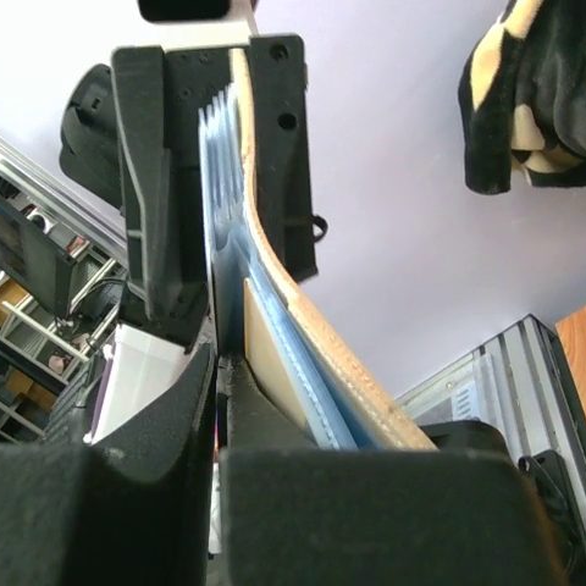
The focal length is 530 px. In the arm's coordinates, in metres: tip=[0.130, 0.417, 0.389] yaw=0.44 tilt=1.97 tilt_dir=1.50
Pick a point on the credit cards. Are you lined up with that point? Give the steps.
Credit cards: pixel (224, 183)
Going straight down, the gripper lands: right of the image
Gap right in the image ≈ 0.038 m, ignoring height (the point only appears left of the landing spot because of the viewpoint)
Gap up in the image ≈ -0.007 m
Image right, in the arm's axes = (cos(yaw), sin(yaw)) = (cos(0.44), sin(0.44)) = (0.905, 0.426)
Image up, in the arm's axes = (-sin(yaw), cos(yaw)) = (-0.426, 0.905)
Move = gap right × image right + gap up × image up = 0.038 × (0.905, 0.426) + (-0.007) × (-0.426, 0.905) = (0.037, 0.010) m
Target = tip + move = (0.130, 0.417) + (0.037, 0.010) = (0.167, 0.427) m
Length of the move = √(0.037² + 0.010²) = 0.038 m
Lined up (within 0.02 m)? 0.038 ≥ 0.02, so no
